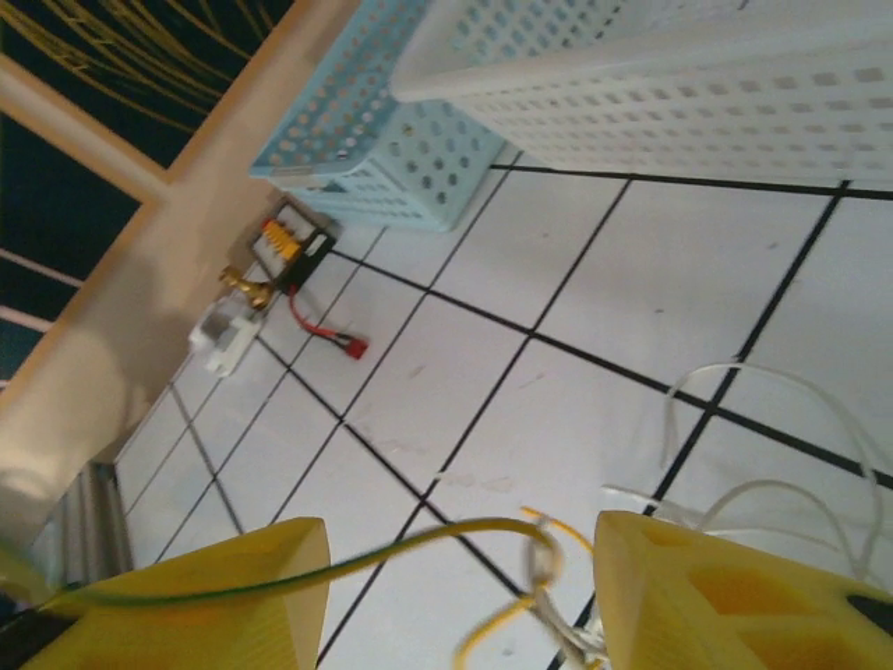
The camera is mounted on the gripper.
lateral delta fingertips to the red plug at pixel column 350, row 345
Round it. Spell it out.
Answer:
Left: seven centimetres.
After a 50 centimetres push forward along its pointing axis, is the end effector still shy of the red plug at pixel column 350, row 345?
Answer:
Nope.
